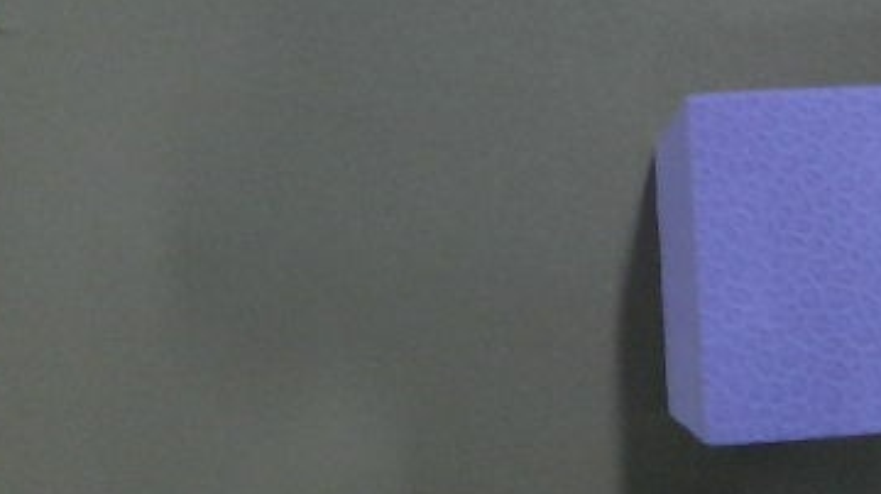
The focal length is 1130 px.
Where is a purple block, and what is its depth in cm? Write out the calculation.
Location: (850, 226)
Opposite edges: (841, 88), (864, 432)
Size in the image = sqrt((864 - 841)^2 + (432 - 88)^2) = 345 px
Actual size ≈ 5.9 cm
Depth = focal length * actual size / size in the image = 1130 * 5.9 / 345 = 19.3 cm
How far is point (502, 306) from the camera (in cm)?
25.0
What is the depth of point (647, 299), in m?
0.251
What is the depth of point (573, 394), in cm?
24.8
